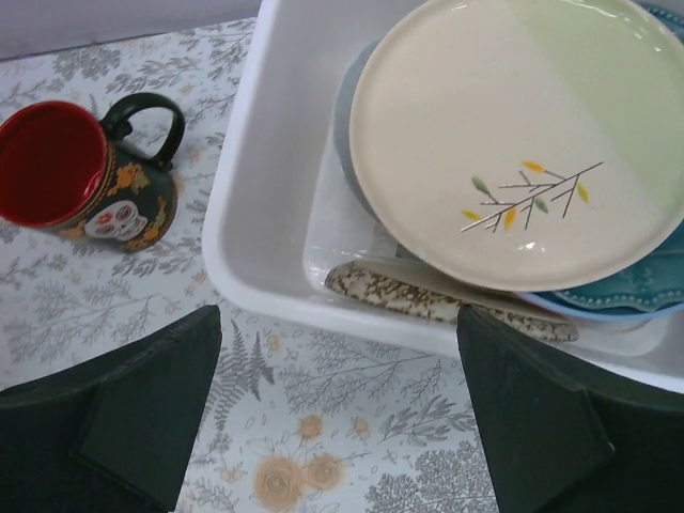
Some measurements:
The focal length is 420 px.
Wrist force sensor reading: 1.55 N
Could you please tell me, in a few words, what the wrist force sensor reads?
It reads 1.55 N.

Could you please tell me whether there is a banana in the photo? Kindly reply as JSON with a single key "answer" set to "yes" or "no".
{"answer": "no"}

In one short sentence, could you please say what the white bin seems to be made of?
It seems to be made of plastic.

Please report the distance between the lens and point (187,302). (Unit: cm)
40.1

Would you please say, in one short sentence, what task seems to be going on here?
Dishes seem to be being sorted into or out of a container.

